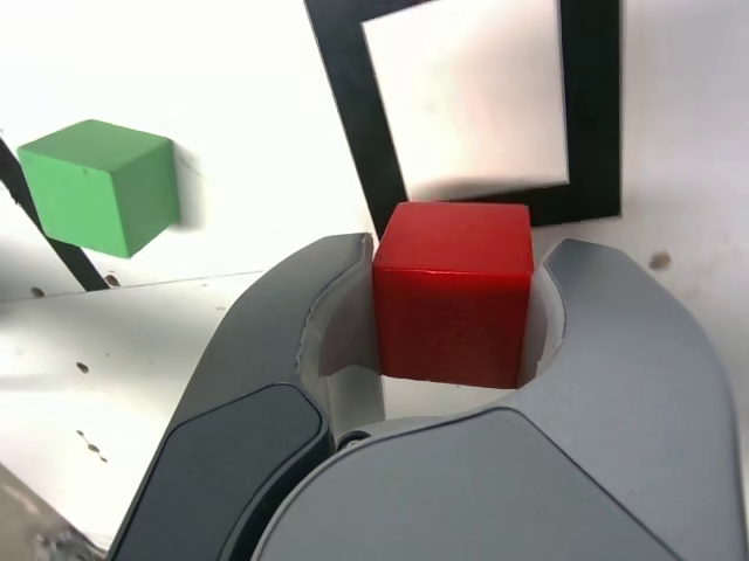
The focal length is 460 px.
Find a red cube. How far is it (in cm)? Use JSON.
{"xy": [461, 332], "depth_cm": 11.6}
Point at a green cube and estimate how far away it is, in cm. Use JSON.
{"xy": [100, 178], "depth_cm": 16.9}
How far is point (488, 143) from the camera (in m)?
0.169
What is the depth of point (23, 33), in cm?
18.5
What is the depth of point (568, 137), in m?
0.161
